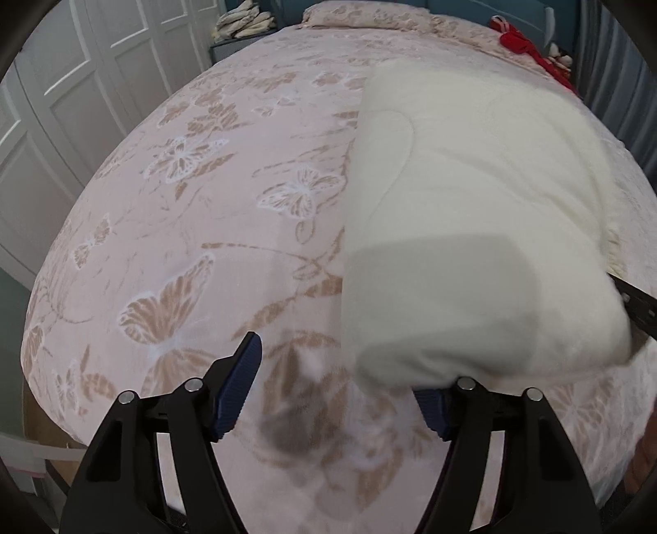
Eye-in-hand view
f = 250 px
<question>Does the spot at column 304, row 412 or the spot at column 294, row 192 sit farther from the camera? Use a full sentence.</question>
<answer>Comparing how far the spot at column 304, row 412 and the spot at column 294, row 192 are from the camera, the farther is the spot at column 294, row 192.</answer>
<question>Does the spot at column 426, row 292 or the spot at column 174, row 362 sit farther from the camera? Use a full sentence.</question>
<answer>Comparing how far the spot at column 426, row 292 and the spot at column 174, row 362 are from the camera, the farther is the spot at column 174, row 362.</answer>
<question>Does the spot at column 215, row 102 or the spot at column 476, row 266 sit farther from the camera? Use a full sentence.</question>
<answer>Comparing how far the spot at column 215, row 102 and the spot at column 476, row 266 are from the camera, the farther is the spot at column 215, row 102.</answer>
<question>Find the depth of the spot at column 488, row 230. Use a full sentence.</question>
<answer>The camera is separated from the spot at column 488, row 230 by 67 mm.</answer>
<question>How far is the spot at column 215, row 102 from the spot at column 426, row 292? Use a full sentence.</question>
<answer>The estimated distance from the spot at column 426, row 292 to the spot at column 215, row 102 is 474 mm.</answer>
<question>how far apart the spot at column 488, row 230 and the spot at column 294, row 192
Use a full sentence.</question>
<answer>A straight line from the spot at column 488, row 230 to the spot at column 294, row 192 would be 180 mm long.</answer>
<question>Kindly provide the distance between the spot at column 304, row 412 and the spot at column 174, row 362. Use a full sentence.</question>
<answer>distance from the spot at column 304, row 412 to the spot at column 174, row 362 is roughly 95 mm</answer>
